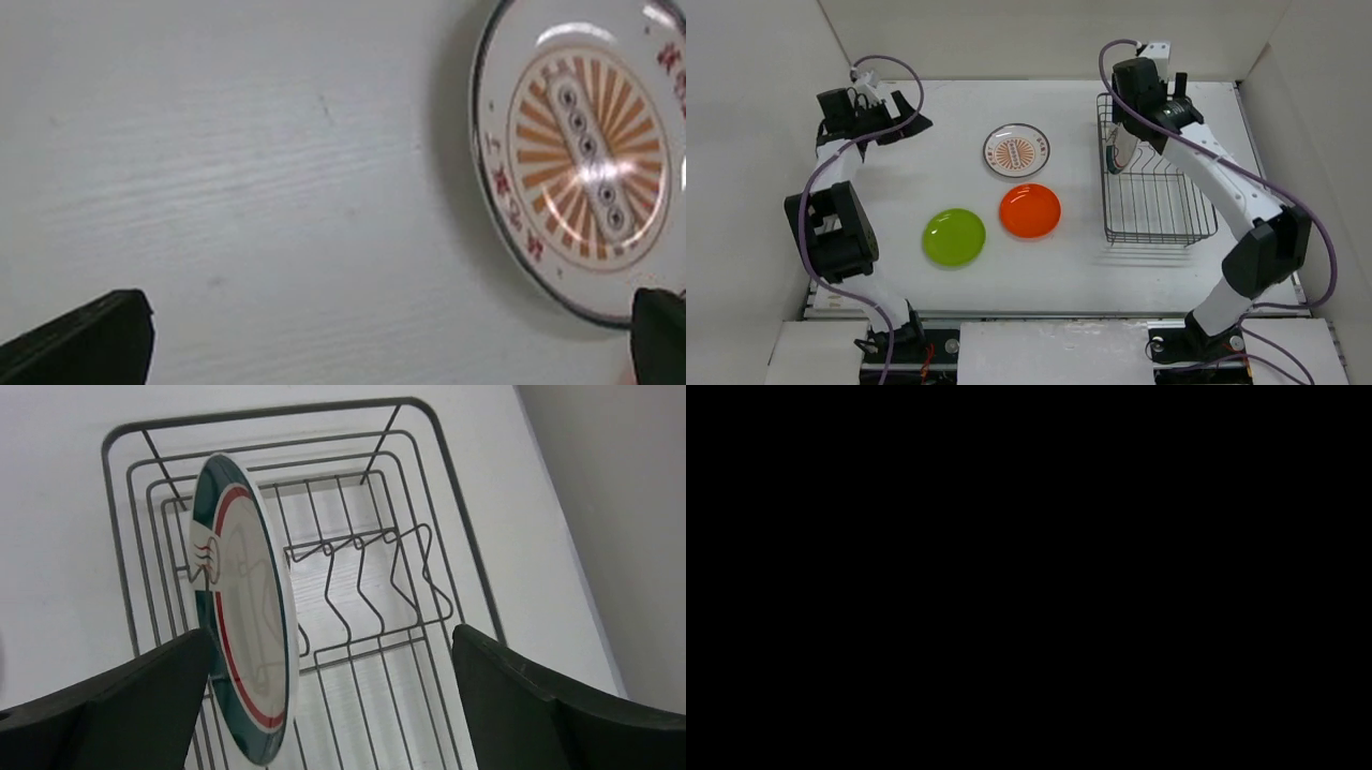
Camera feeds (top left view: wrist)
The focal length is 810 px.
**How far must the fingertips go to be at the sunburst plate at (600, 142)?**
Right now, the sunburst plate at (600, 142) is 271 mm from the gripper tips.

